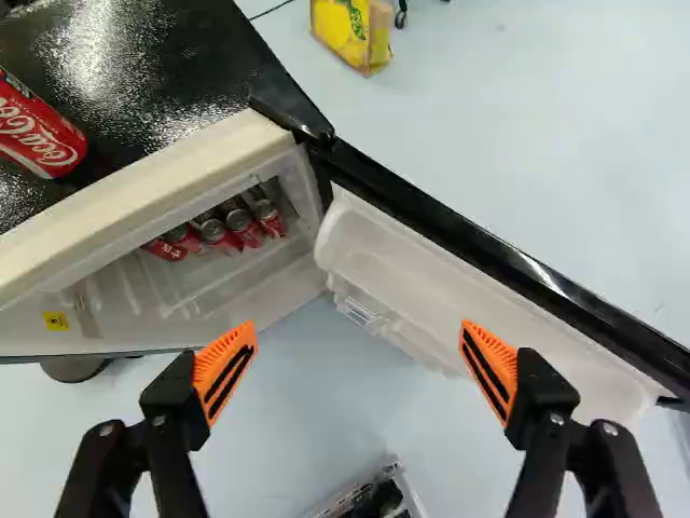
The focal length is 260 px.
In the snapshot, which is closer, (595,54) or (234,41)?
(234,41)

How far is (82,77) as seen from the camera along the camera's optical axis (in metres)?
0.269

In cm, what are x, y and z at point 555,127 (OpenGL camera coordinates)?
(97.5, 69.6, -124.2)

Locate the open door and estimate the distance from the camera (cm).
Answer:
(453,258), 25.5 cm

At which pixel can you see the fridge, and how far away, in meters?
(162, 188), 0.234 meters

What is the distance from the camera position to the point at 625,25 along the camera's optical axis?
140.7cm

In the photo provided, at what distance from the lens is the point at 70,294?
1.274 feet

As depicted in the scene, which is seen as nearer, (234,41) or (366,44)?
(234,41)

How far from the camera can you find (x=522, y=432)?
0.114m

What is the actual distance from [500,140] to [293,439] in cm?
153.6

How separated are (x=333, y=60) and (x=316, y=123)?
4.782ft

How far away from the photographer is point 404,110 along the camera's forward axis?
49.68 inches

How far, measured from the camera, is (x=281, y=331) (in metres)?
0.957

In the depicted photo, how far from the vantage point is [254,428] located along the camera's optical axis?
2.871 feet

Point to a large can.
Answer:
(38, 130)

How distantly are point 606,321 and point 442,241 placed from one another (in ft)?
0.502

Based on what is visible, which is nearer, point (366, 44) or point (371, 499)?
point (371, 499)

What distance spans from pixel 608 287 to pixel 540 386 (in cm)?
133.9

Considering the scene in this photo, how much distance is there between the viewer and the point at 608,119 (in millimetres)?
1249

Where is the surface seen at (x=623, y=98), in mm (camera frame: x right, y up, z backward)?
(1377, 885, -1272)
